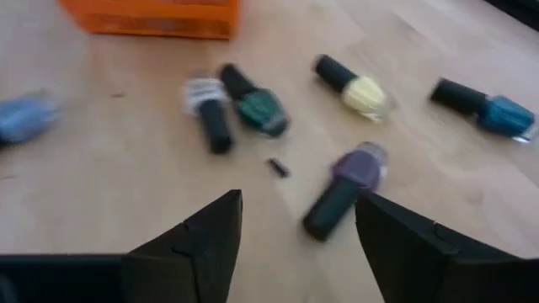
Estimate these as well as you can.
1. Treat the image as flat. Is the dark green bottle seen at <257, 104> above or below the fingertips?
The dark green bottle seen at <257, 104> appears above the fingertips in the image.
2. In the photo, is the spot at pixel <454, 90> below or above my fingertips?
In the photo, the spot at pixel <454, 90> is above the fingertips.
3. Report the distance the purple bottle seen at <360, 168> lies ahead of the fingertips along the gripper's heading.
About 3.1 cm, forward only.
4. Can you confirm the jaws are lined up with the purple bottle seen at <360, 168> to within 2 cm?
Nope.
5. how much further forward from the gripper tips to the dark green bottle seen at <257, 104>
Close to 6.6 cm.
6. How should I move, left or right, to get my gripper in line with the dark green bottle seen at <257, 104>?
Left.
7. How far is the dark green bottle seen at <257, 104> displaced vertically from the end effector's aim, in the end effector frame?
Just 2.6 cm up.
